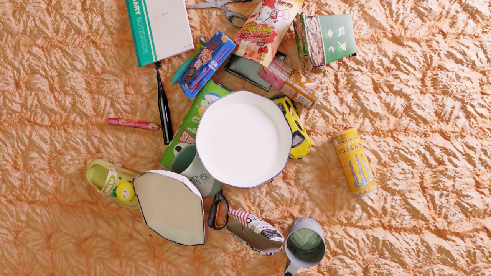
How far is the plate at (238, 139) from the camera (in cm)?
75.0
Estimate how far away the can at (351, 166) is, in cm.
76.9
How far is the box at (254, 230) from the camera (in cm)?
78.1
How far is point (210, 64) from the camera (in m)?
0.79
